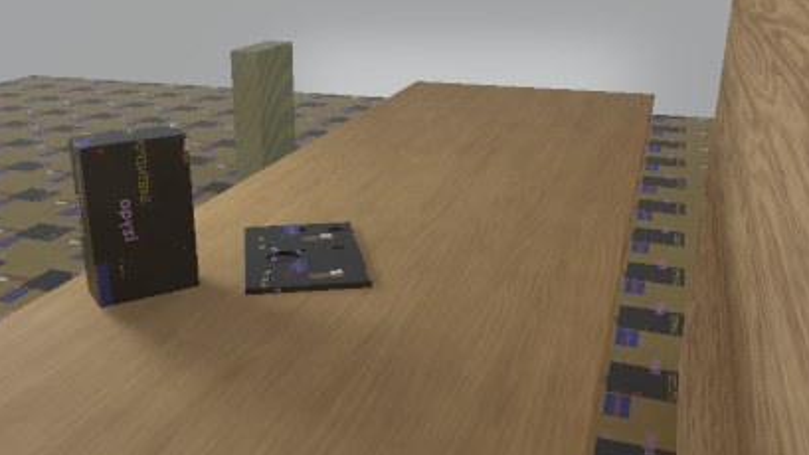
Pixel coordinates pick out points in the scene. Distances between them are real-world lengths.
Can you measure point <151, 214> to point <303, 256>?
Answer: around 202 mm
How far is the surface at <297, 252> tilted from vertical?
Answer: around 85 deg
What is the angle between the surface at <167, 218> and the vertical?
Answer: around 0 deg
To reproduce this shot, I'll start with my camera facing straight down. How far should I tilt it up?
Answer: around 70 deg
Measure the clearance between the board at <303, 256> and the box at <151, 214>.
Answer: around 52 mm
